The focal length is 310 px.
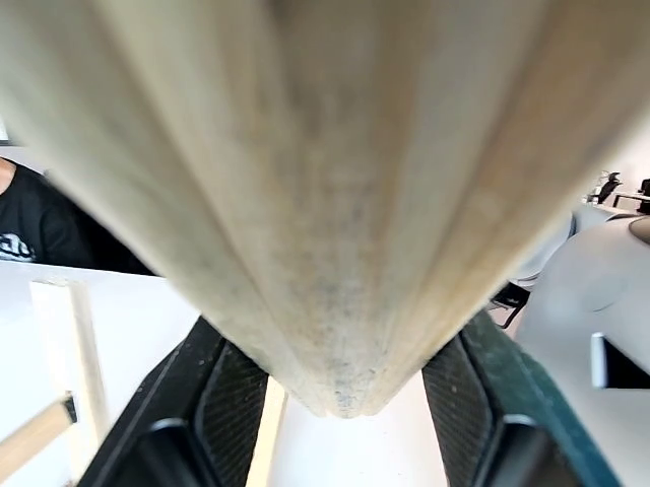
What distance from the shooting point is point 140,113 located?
0.033 meters

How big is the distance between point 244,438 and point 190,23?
74 millimetres

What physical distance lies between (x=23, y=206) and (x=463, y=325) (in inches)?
43.52

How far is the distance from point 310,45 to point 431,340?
5.6 cm

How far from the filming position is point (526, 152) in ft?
0.121

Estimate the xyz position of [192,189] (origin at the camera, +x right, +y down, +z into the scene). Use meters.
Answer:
(-0.018, -0.009, 0.038)

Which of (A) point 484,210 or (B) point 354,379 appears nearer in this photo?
(A) point 484,210

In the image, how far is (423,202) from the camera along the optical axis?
3.9 centimetres

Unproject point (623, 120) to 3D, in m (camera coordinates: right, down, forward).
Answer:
(0.034, -0.017, 0.036)

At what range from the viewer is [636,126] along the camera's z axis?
37 millimetres

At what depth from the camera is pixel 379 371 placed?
7.1 cm

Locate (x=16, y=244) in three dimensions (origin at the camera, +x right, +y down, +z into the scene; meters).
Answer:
(-0.809, -0.049, 0.779)

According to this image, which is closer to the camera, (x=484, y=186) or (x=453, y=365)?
(x=484, y=186)

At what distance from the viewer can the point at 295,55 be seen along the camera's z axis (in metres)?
0.029

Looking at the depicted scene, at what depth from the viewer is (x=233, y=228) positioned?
42mm

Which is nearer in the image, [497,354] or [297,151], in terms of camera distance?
[297,151]

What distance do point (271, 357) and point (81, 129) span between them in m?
0.051

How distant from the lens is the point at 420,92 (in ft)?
0.103

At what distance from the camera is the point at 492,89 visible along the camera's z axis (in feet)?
0.105
